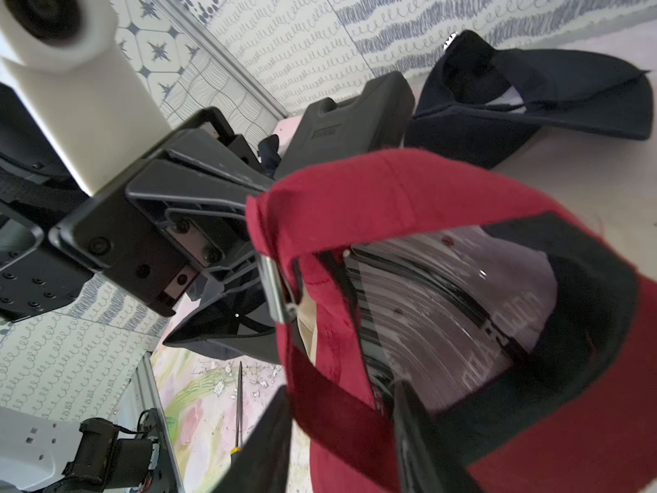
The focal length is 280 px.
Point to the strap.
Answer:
[334, 427]

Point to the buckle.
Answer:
(273, 291)

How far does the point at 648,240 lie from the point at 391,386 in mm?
237

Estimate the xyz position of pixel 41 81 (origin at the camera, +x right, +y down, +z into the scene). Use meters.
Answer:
(-0.099, -0.053, 0.098)

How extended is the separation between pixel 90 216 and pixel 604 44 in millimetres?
463

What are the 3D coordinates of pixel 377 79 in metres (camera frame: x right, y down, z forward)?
(0.079, -0.245, 0.425)

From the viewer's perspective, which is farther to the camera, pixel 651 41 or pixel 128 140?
pixel 651 41

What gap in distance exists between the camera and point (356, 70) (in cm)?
56.2

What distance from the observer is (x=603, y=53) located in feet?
0.90

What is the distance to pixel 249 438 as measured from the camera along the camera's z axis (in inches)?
2.82

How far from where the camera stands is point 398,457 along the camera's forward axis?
8.7cm

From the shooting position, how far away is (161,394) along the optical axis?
0.61m

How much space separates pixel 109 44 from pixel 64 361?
81.8cm

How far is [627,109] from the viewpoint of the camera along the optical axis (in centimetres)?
22.7

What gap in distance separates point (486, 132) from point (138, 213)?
267mm

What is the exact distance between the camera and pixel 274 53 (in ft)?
2.10

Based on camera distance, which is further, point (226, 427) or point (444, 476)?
point (226, 427)

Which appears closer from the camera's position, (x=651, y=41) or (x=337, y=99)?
(x=651, y=41)

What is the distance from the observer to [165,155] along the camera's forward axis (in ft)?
0.42
